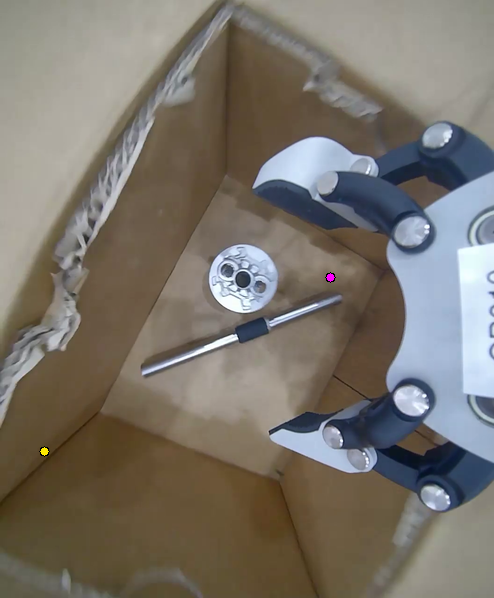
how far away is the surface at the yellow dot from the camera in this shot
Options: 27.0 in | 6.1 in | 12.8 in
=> 6.1 in
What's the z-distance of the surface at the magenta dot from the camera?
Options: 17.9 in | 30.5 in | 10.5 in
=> 10.5 in
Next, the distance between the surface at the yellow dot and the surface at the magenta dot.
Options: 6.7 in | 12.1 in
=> 12.1 in
